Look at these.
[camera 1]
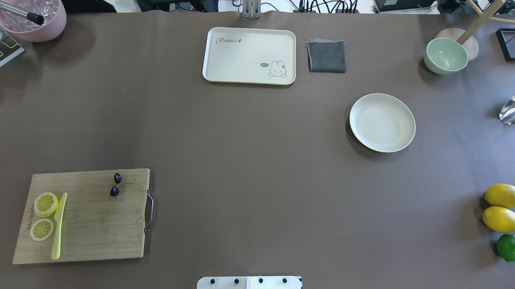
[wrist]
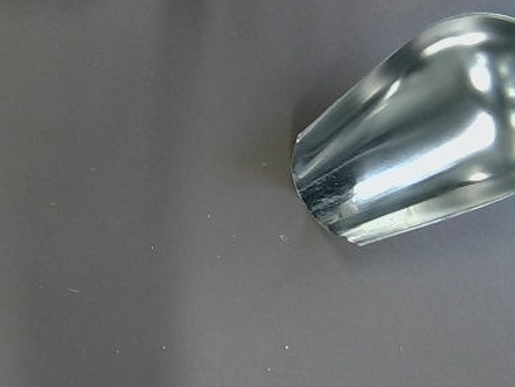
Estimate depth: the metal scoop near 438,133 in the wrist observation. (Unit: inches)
about 13.7 in
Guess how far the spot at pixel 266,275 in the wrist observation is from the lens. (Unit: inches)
about 14.4 in
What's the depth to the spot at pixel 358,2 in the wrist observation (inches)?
about 14.5 in
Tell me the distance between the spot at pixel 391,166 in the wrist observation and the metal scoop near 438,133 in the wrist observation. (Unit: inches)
about 1.2 in
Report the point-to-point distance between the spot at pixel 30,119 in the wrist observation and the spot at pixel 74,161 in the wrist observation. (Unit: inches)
about 1.4 in
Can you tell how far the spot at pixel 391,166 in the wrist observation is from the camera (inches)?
about 13.8 in
